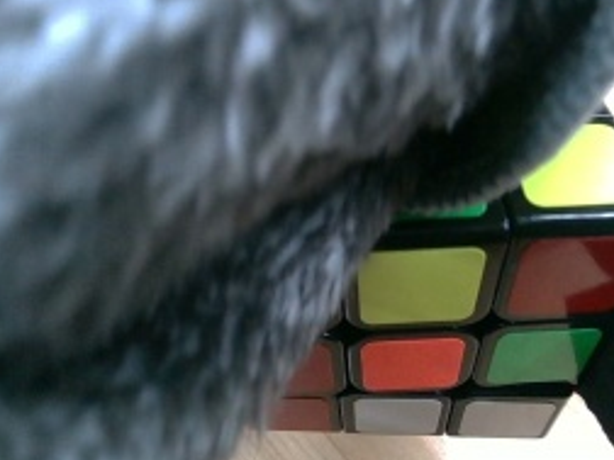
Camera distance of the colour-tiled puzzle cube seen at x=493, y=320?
8.2 centimeters
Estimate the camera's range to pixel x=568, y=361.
8.7 centimeters
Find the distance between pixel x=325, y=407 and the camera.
9.5 centimeters
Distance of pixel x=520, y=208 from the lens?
7.0 centimeters
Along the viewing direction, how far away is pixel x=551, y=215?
6.9 centimeters
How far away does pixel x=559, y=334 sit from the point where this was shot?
8.3 centimeters
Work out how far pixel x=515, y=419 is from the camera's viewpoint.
9.7 centimeters
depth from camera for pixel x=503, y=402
9.4 centimeters
